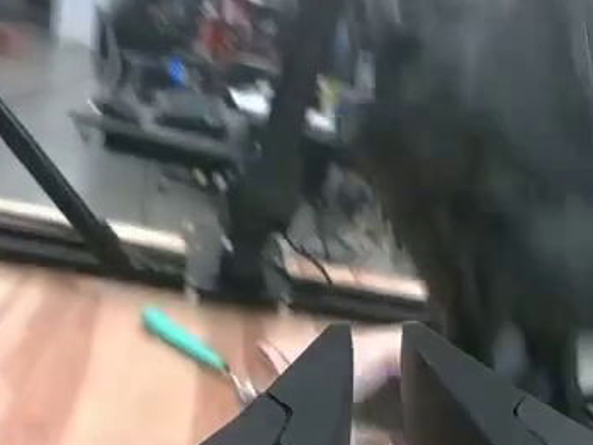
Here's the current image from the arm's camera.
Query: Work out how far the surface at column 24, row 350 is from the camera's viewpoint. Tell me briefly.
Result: It's roughly 473 millimetres from the lens.
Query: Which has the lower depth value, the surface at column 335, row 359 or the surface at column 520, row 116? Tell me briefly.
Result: The surface at column 335, row 359 is nearer.
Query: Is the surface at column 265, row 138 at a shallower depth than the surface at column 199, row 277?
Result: Yes
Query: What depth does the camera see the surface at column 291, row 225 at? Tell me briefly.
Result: The depth is 613 millimetres.
